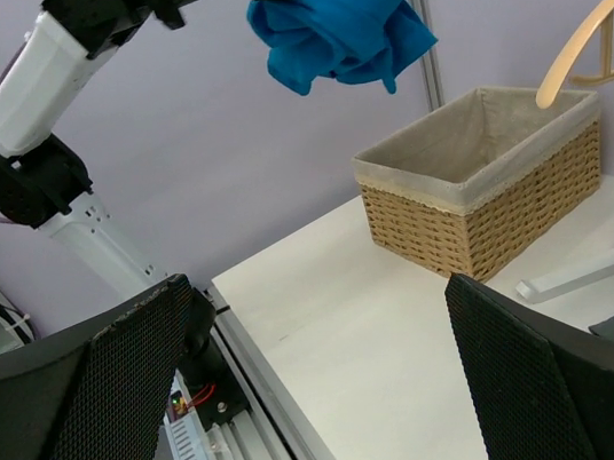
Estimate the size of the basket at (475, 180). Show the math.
Actual size ≈ 43.0 cm
Edge pixels: (376, 243), (599, 116)
Apparent size = √((599 − 376)² + (243 − 116)²) = 257 px
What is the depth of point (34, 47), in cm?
40.9
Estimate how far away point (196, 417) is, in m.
0.637
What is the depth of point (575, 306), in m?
0.602
